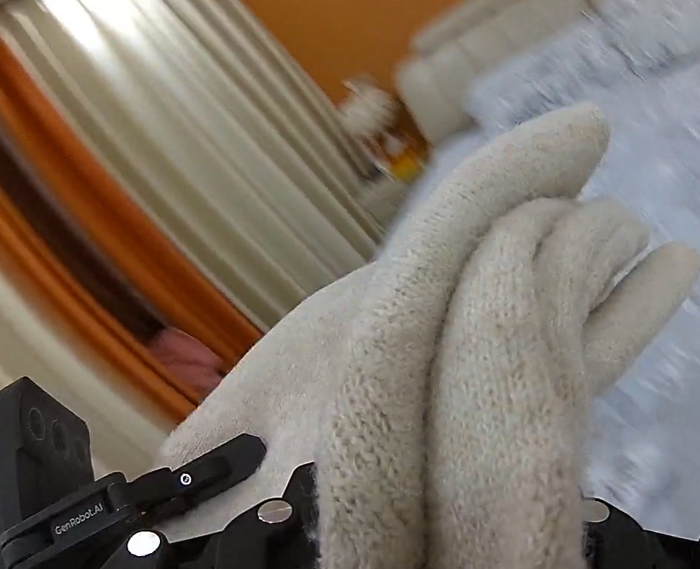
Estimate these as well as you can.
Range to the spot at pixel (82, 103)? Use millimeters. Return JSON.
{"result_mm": 1392}

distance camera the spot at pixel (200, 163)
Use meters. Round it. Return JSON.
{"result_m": 1.70}

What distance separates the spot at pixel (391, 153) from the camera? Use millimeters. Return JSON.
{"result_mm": 2310}

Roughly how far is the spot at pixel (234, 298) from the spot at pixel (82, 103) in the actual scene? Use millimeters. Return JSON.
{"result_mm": 997}

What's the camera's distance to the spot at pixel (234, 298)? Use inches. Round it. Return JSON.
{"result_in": 64}

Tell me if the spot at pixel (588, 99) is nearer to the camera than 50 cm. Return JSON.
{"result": false}

